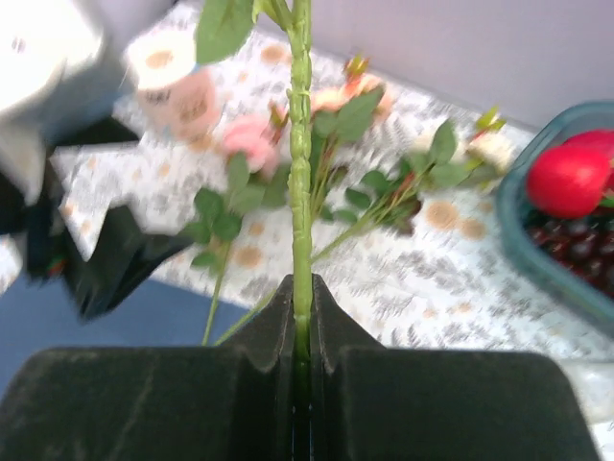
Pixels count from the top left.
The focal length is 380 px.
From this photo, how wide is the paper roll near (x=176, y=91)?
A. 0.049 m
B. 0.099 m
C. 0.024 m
B
